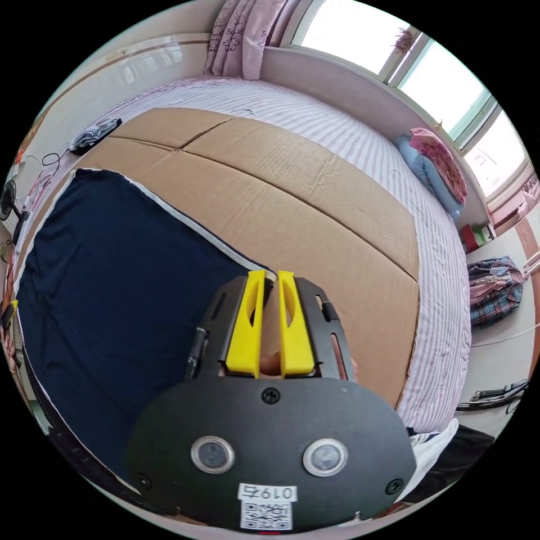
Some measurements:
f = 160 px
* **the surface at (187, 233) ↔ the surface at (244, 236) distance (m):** 0.101
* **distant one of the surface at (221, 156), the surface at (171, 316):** surface at (221, 156)
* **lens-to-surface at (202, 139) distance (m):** 0.349
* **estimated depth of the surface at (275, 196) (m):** 0.321
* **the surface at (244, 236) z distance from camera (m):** 0.275
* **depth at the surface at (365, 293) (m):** 0.296
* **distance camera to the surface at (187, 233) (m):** 0.246
